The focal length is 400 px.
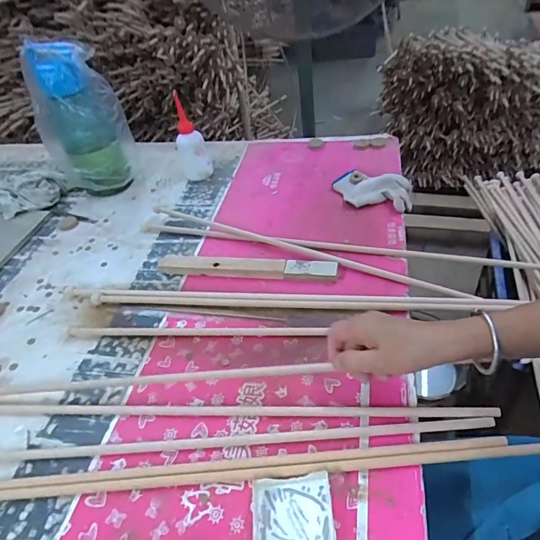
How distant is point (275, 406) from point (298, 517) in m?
0.12

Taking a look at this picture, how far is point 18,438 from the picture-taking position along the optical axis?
0.50 m

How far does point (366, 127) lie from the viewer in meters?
2.63

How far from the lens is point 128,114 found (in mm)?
1439

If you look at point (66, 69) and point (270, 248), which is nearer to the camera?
point (270, 248)

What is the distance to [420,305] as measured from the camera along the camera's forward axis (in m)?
0.53

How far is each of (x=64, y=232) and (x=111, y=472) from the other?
51.8 cm

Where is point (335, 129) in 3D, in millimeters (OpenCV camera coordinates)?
(434, -916, 2600)

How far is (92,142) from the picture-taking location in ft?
2.66

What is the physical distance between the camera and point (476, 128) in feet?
4.81

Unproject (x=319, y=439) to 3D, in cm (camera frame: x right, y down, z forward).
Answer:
(5.5, 18.4, 43.5)

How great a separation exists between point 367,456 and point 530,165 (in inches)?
57.26

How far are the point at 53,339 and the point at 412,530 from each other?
1.726 ft

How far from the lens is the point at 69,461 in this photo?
0.47 m

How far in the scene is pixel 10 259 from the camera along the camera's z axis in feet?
2.54

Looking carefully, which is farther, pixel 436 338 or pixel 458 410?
pixel 458 410

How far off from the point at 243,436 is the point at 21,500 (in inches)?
9.43

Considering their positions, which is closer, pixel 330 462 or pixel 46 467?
pixel 330 462

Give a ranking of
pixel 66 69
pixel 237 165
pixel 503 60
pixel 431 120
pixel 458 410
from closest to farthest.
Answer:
pixel 458 410 < pixel 66 69 < pixel 237 165 < pixel 503 60 < pixel 431 120

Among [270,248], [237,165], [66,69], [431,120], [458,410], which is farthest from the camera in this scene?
[431,120]

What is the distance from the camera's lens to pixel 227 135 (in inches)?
61.38

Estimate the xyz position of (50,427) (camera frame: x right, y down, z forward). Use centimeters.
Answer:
(-26.2, 18.9, 50.4)

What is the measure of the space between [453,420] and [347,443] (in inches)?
4.61
